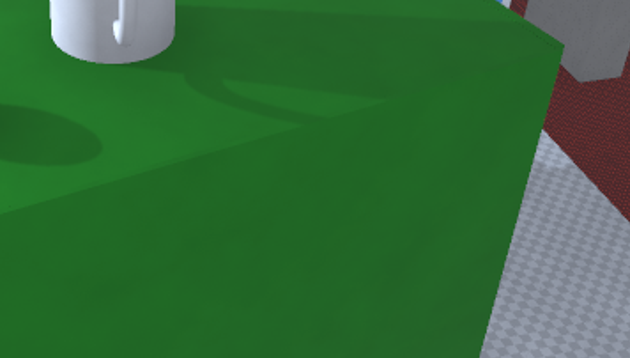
quick check: the surface at (331, 291) or the surface at (4, 183) closer to cam?
Answer:
The surface at (4, 183)
distance camera the surface at (257, 108)
No need to be exact.
Answer:
Approximately 60 cm
Does the surface at (485, 303) or the surface at (18, 325) sit farther from the camera?
Answer:
The surface at (485, 303)
The surface at (276, 27): more than 100 cm from the lens or not?
Answer:
Nope
Please tell me the depth of the surface at (386, 307) as seen from the camera. No need to be exact.
Answer:
Approximately 75 cm
What's the spatial distance between the surface at (485, 303) and the surface at (18, 325)? No need to be exact.
Answer:
Approximately 39 cm
